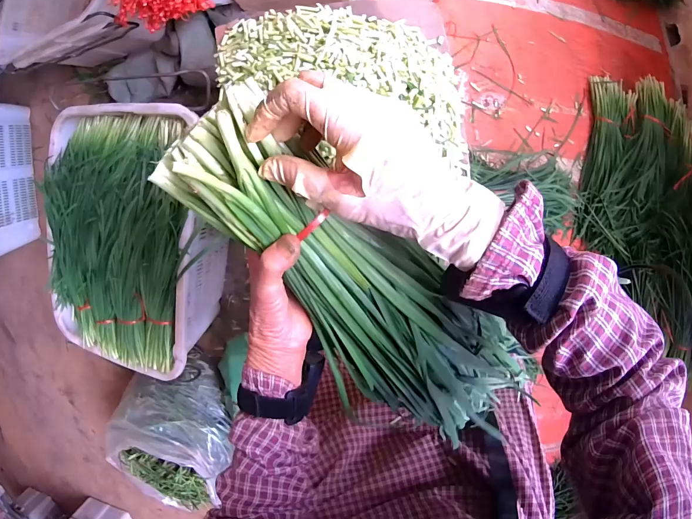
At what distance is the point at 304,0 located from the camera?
0.70 m

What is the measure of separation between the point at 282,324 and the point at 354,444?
1.013ft

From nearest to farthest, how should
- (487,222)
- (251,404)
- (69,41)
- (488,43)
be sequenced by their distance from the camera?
(487,222), (251,404), (69,41), (488,43)

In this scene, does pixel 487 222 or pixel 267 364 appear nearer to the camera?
pixel 487 222

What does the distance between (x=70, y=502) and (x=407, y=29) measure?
3.40 metres

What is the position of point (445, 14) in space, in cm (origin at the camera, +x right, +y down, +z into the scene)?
(31.0, -71.1, 84.7)

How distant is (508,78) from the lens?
90.0cm

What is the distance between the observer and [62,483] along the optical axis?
1.66m

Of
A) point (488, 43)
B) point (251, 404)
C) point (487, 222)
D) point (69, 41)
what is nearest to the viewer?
point (487, 222)

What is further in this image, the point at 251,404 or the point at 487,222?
the point at 251,404

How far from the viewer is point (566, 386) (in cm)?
24.4

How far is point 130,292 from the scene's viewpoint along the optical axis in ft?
2.46

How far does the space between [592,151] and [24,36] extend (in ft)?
5.80

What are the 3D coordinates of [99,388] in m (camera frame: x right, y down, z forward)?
(-1.162, 0.608, 1.350)

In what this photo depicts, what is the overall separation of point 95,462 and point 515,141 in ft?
8.37

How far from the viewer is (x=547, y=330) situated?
208 millimetres

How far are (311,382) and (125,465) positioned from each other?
1292mm

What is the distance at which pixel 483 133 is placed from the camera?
0.95 metres

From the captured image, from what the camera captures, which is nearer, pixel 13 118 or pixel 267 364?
pixel 267 364

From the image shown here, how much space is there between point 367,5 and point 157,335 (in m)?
0.88

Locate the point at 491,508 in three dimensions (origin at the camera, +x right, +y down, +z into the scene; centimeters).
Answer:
(19.1, 29.9, 34.2)

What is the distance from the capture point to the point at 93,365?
132.5cm

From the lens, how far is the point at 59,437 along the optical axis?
5.051 feet
